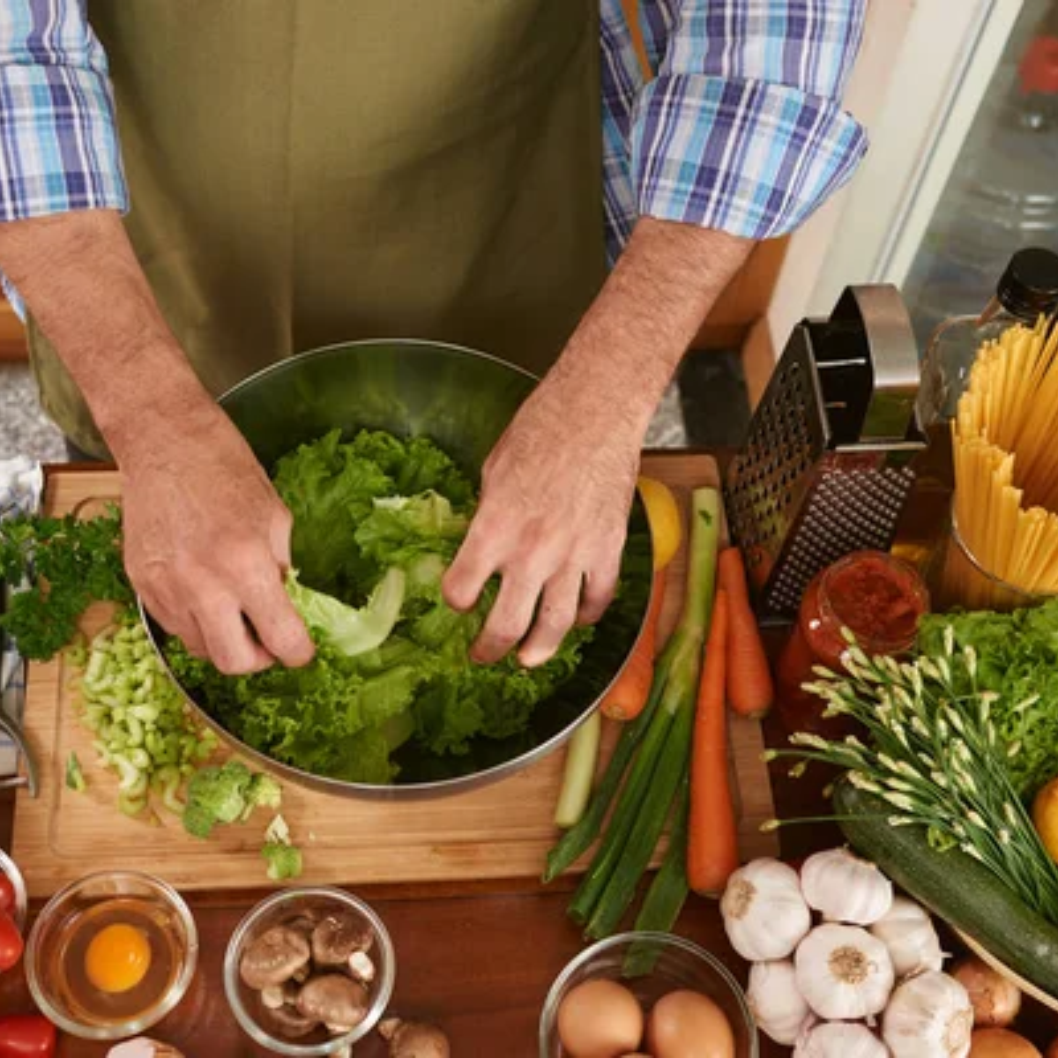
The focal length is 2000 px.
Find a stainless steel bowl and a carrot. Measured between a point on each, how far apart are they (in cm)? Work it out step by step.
Stainless steel bowl: at (466, 437), depth ≈ 131.2 cm
Carrot: at (712, 771), depth ≈ 124.0 cm
Gap in the image plane ≈ 25.9 cm
Depth gap = 131.2 − 124.0 = 7.2 cm
Straight-line distance = √(gap in the image plane² + depth gap²) = √(25.9² + 7.2²) = 26.9 cm
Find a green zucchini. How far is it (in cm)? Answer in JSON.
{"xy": [982, 908], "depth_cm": 111.0}
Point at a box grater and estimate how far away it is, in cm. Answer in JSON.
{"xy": [829, 448], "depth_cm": 115.6}
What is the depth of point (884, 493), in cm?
120.1
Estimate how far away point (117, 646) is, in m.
1.27
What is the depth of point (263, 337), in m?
1.48
